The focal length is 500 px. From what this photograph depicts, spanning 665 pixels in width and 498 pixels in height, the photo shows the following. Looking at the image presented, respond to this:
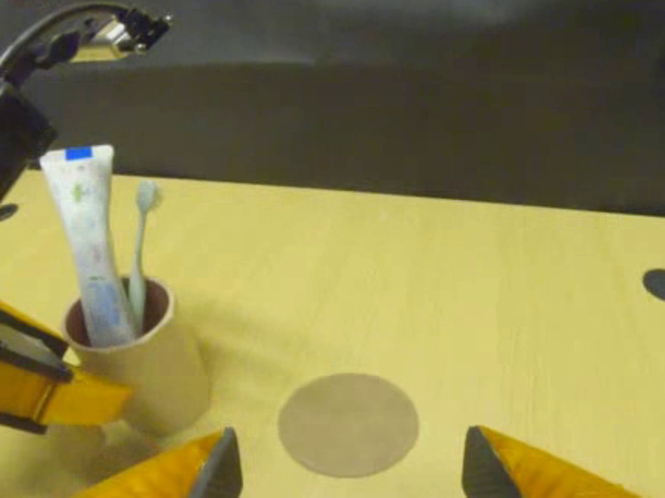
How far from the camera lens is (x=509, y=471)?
0.112 meters

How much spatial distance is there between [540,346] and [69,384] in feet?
1.084

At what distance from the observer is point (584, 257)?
0.444 metres

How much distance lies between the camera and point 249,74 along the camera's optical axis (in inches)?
19.68

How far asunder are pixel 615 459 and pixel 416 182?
38.5 cm

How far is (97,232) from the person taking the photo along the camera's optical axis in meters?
0.255

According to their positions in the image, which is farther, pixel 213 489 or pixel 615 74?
pixel 615 74

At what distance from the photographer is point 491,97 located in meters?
0.446

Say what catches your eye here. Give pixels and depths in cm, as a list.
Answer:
- cup (164, 375): 28.4 cm
- coaster (347, 425): 31.6 cm

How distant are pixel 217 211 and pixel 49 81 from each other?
34.6 cm

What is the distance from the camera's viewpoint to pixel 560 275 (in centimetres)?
42.6

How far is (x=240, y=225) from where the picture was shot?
20.99 inches

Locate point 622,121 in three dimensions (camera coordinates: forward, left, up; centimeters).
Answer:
(41.8, -29.3, 14.5)

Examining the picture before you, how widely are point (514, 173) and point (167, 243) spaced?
387mm

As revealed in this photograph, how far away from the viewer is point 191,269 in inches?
18.57

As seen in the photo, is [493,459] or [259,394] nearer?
[493,459]

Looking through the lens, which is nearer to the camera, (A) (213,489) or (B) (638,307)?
(A) (213,489)

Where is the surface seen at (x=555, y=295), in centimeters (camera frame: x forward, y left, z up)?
(40.5, -19.9, -4.9)
